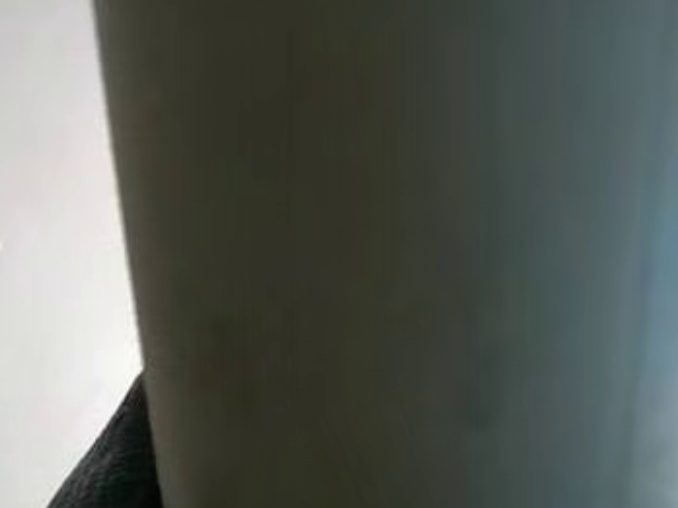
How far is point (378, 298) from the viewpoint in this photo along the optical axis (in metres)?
0.053

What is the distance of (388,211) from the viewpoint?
5.1cm

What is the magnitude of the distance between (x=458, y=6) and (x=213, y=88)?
0.016 m

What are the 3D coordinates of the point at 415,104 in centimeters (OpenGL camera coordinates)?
(0.5, 0.9, -4.8)

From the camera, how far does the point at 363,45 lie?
1.86 inches

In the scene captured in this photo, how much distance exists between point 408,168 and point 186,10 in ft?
0.057

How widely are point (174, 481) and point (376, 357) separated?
0.061 ft

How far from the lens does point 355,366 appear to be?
55 mm

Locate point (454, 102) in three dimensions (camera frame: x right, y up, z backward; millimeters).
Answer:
(7, 9, -48)

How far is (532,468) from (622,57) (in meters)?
0.029

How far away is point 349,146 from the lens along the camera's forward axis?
0.163 ft

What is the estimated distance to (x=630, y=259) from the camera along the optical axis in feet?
0.173

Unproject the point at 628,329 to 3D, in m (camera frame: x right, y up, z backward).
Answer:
(0.020, -0.005, -0.055)

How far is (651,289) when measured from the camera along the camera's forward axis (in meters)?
0.054

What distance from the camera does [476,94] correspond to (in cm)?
4.8

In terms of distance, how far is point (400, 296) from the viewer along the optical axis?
0.053 metres
